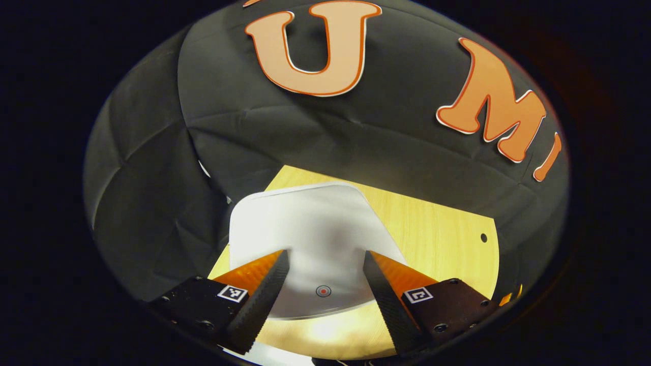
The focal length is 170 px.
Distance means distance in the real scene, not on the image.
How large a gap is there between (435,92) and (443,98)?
25mm

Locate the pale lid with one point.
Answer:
(305, 223)

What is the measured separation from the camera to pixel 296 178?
0.54 metres

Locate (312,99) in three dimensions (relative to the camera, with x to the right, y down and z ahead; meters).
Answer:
(-0.030, -0.229, 0.332)

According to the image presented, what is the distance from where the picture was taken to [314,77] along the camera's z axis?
10.88 inches

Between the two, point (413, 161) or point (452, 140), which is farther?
point (413, 161)

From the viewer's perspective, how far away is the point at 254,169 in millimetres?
611

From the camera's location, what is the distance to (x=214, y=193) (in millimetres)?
666

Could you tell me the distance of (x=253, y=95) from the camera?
34.9 centimetres

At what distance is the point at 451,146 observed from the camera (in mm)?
313

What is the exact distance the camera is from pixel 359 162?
46.6cm

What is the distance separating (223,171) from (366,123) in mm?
618

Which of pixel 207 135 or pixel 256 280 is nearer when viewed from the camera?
pixel 256 280

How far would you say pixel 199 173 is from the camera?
0.56 meters

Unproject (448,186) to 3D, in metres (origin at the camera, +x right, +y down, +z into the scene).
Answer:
(0.400, 0.003, 0.416)

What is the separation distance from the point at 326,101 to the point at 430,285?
39.4cm

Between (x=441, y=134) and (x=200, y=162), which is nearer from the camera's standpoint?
(x=441, y=134)

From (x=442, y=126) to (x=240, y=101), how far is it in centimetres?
53.8
